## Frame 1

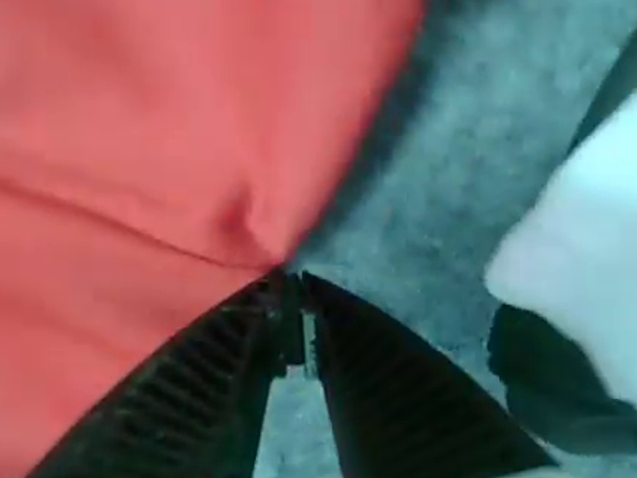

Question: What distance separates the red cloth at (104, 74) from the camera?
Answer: 114 mm

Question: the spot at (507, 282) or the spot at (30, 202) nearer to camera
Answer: The spot at (507, 282)

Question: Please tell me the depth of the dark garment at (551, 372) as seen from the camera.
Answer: 105 mm

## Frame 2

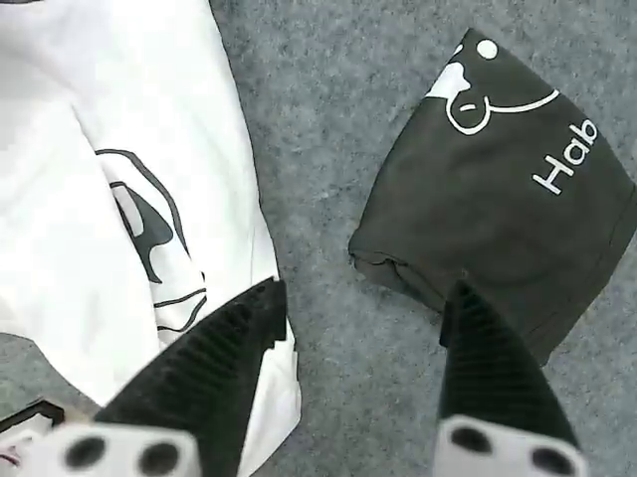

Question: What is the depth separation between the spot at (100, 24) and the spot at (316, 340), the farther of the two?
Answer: 60 mm

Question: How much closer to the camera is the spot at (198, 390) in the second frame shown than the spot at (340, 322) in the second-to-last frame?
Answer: 27 mm

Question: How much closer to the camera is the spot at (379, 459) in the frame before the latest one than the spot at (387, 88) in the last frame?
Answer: 174 mm

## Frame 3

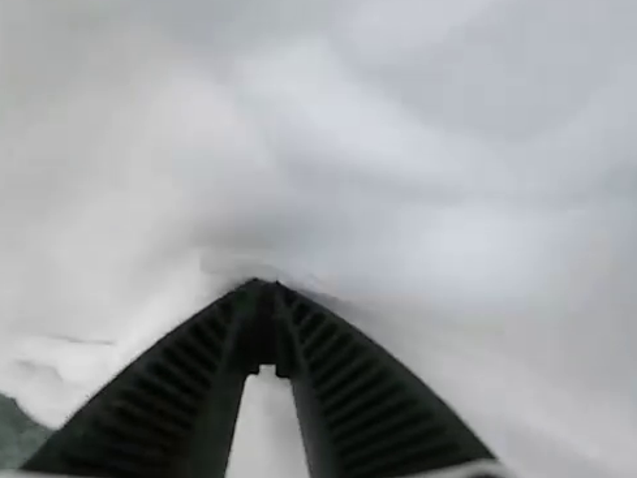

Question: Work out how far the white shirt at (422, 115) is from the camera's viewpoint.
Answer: 108 mm

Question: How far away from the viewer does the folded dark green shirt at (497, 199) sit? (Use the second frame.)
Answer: 268 mm

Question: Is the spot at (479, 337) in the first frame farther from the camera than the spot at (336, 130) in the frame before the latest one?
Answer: No

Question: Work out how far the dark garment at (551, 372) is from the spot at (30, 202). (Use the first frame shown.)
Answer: 91 mm

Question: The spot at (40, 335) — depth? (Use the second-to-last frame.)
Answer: 233 mm

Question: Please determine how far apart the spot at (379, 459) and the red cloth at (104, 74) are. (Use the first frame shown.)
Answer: 75 mm

